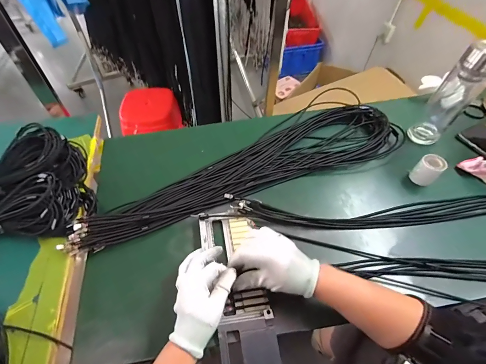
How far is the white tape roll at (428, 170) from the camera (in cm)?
53.9
